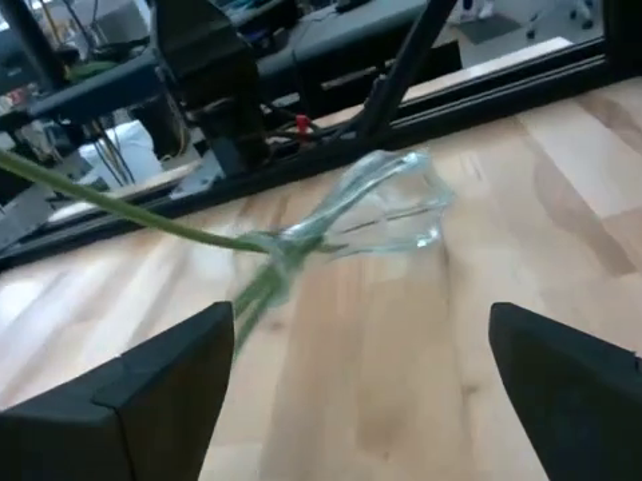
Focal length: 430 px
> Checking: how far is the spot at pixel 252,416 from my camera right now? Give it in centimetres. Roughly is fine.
21 cm from the camera.
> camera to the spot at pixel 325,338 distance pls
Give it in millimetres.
235 mm, roughly.
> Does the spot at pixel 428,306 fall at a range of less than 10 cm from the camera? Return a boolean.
False
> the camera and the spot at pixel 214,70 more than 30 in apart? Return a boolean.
False
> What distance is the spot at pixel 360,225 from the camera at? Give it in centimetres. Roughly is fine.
The spot at pixel 360,225 sits about 32 cm away.
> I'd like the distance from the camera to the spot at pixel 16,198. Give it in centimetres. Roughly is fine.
464 cm.
